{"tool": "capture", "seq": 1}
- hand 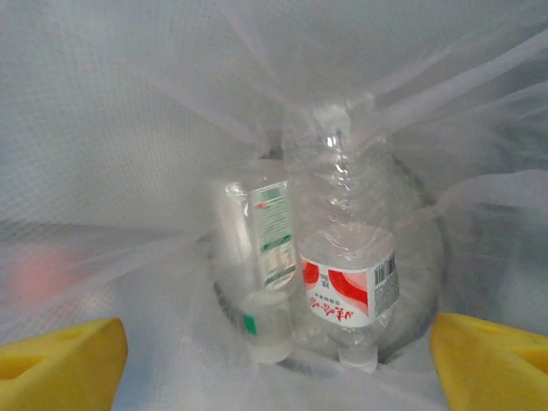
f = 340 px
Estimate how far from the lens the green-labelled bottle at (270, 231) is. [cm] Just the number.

26.5

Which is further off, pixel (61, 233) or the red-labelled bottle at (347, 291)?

pixel (61, 233)

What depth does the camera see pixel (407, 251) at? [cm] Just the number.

30.8

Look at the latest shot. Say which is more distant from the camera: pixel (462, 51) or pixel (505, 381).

pixel (462, 51)

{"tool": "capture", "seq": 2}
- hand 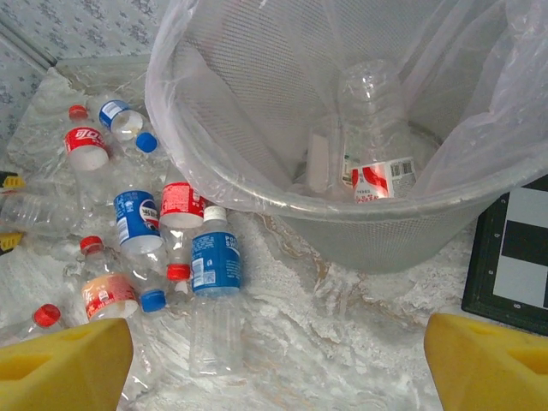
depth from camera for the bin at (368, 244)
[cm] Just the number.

22.9

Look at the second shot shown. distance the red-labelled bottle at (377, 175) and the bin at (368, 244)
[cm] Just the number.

14.5

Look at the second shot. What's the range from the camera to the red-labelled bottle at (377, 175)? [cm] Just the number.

35.4

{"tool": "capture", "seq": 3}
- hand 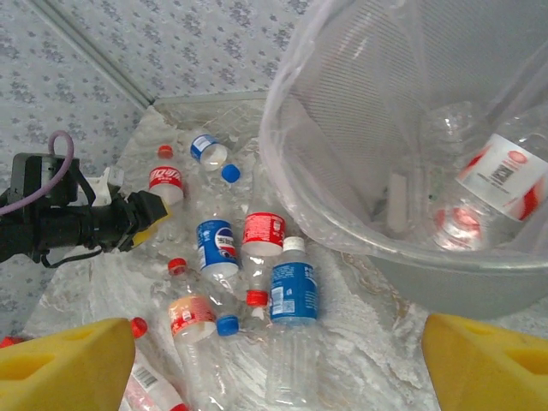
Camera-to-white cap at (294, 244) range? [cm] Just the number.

46.5

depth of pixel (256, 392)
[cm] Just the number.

43.9

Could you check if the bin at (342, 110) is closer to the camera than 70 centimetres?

yes

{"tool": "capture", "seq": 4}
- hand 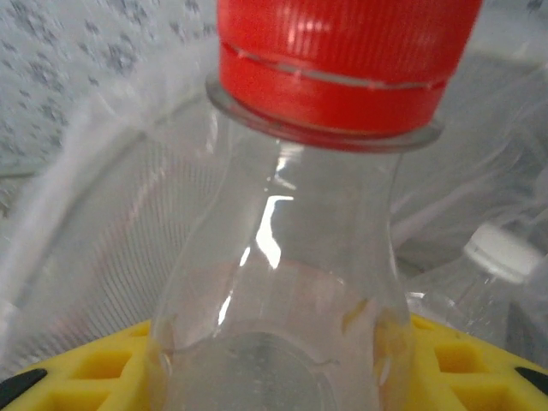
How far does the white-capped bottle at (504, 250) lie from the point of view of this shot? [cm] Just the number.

16.9

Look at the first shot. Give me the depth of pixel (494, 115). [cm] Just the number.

15.7

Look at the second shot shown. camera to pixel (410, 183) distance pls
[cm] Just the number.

35.3

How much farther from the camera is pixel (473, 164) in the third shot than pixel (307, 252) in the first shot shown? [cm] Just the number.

4.0

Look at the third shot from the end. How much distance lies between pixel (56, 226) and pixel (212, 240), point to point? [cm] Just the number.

35.0

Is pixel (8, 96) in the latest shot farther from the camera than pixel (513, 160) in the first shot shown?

yes

